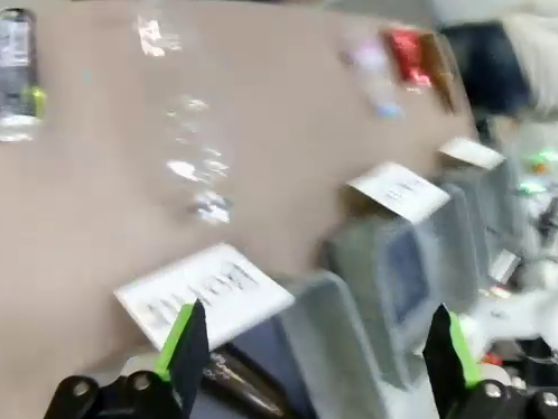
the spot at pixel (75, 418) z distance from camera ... 7.9 centimetres
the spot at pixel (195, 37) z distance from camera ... 46.1 centimetres
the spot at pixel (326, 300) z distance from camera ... 44.0 centimetres
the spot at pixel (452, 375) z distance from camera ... 10.7 centimetres
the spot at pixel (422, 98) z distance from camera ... 81.8 centimetres
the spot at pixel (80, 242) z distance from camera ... 34.3 centimetres
